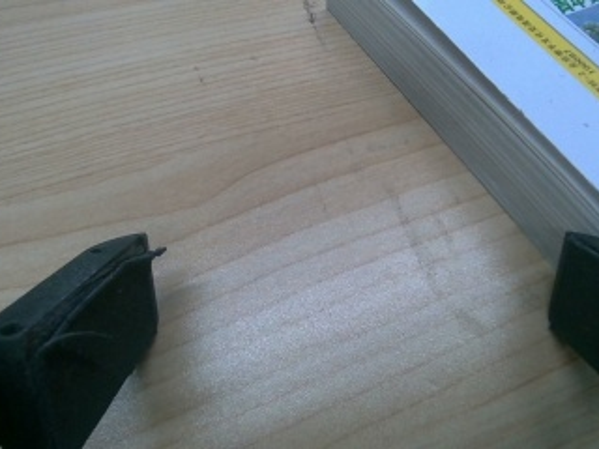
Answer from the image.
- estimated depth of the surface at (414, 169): 5 inches
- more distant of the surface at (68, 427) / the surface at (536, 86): the surface at (536, 86)
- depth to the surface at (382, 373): 4 inches
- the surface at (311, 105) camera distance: 5 inches
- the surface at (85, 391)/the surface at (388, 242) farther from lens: the surface at (388, 242)
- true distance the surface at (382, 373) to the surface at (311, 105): 3 inches
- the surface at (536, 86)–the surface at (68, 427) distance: 5 inches
